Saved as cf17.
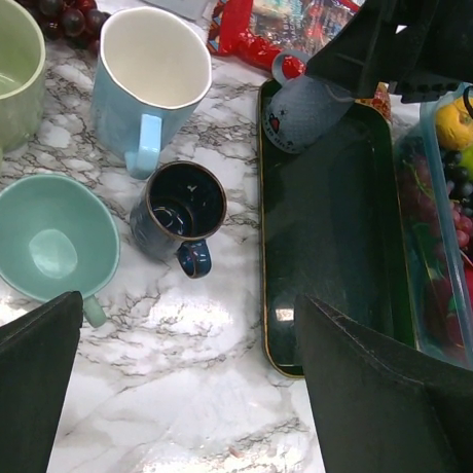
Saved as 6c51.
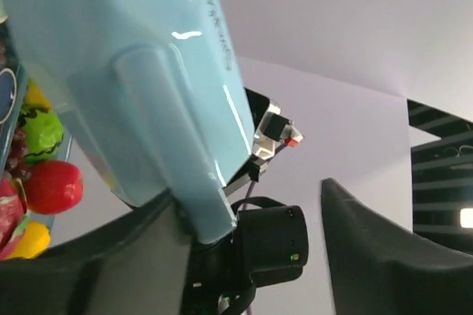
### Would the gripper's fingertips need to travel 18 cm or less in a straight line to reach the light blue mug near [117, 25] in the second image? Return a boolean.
True

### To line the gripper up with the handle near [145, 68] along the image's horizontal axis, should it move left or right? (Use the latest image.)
Left.

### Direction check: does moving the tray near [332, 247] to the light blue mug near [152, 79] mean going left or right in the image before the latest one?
Left.

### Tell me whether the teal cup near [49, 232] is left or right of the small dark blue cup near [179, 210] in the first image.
Left.

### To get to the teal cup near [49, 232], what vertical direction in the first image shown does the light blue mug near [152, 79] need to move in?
Down.

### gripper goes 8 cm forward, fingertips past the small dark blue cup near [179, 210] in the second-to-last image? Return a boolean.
False

